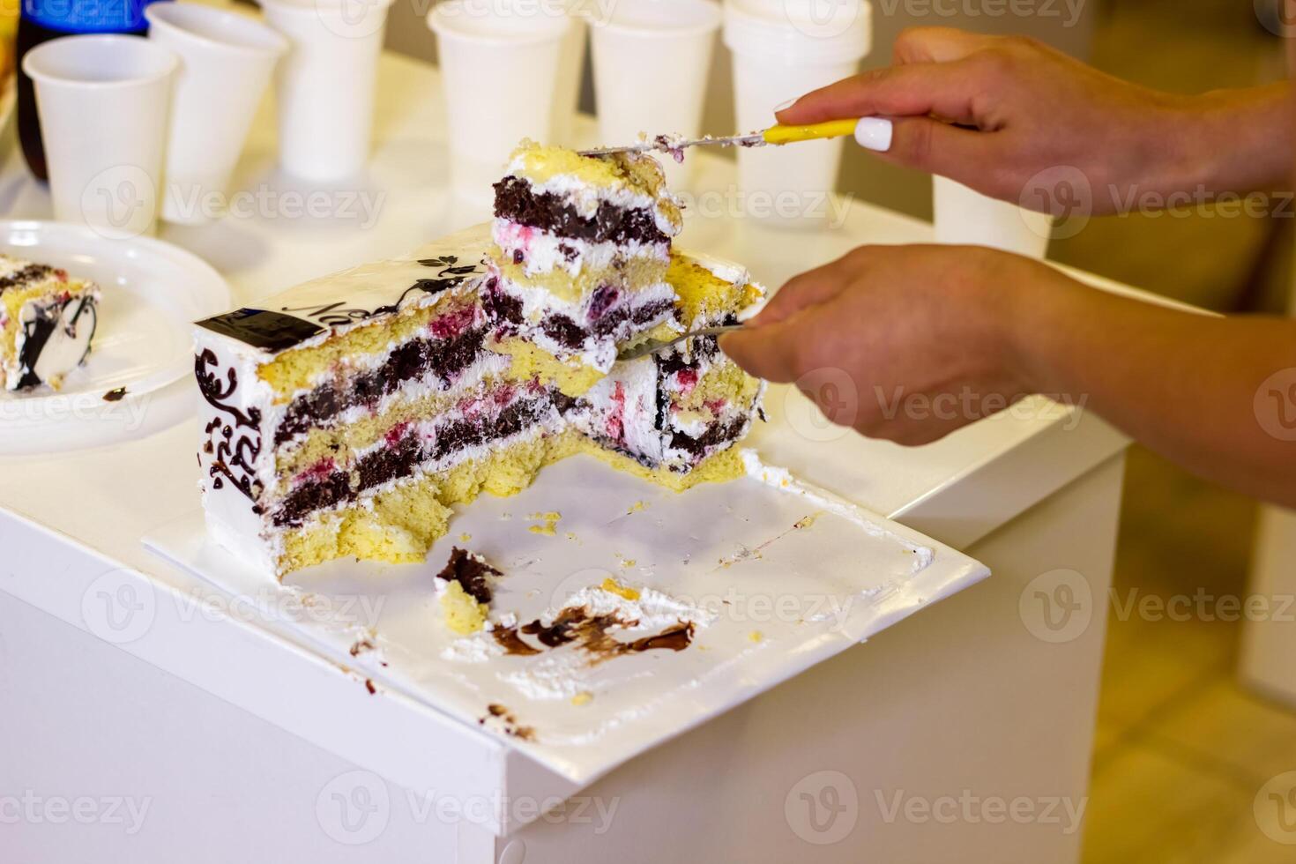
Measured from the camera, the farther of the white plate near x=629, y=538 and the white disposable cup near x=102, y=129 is the white disposable cup.
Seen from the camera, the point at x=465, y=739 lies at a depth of 81.1 cm.
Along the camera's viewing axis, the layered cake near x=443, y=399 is 93.4 cm out.
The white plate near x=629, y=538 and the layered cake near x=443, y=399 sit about 9.7 cm from each other.
